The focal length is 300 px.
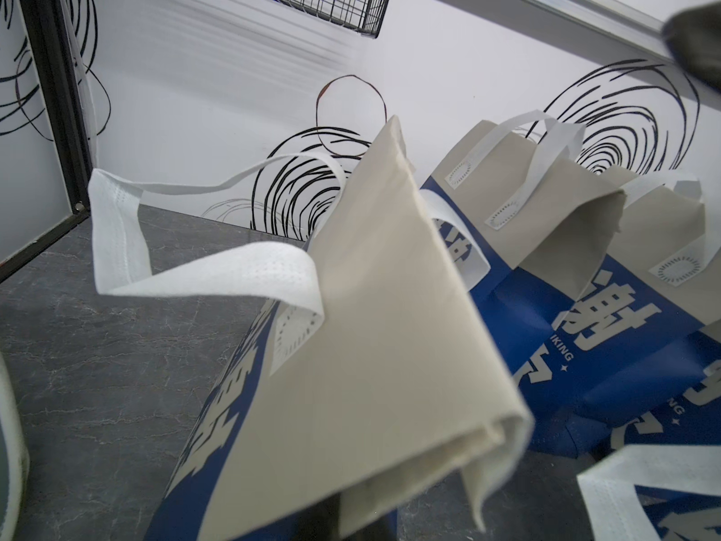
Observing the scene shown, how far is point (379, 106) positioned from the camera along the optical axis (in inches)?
19.70

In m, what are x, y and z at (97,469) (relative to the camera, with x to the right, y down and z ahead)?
(-0.200, 0.141, 0.213)

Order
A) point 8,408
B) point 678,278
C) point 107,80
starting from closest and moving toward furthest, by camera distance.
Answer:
point 8,408 < point 678,278 < point 107,80

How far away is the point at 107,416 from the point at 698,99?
0.922m

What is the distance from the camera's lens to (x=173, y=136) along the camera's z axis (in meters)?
0.477

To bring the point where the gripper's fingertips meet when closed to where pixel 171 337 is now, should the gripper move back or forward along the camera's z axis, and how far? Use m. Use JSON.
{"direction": "forward", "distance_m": 0.222}

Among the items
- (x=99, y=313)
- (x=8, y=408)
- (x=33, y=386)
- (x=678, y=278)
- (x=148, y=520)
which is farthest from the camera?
(x=99, y=313)

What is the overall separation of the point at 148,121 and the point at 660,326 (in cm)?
67.7

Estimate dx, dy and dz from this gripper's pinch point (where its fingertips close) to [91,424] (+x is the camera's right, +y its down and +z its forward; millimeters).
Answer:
(-216, 68, 138)

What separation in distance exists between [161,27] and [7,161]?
0.850ft

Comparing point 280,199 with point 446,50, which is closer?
point 446,50

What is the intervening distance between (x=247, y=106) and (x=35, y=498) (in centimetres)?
48.5

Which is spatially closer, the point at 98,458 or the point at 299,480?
the point at 299,480

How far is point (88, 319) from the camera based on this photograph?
301mm

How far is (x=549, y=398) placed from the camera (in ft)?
1.081

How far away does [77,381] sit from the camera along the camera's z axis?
253 millimetres

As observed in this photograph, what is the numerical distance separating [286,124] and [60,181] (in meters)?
0.363

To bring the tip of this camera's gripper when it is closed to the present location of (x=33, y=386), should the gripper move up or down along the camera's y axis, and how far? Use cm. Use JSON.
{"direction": "down", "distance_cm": 4.2}

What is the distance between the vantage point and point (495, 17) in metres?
0.452

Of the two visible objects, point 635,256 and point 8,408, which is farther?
point 635,256

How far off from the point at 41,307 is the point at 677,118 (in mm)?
962

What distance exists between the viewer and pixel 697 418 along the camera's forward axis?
321 mm

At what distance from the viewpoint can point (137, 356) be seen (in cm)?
28.8

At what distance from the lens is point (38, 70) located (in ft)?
1.225

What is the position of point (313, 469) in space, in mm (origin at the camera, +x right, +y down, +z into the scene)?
(-9, 36, 58)

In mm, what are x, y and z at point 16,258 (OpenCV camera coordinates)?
(-448, -15, 361)

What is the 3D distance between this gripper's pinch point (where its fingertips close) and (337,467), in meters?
0.045
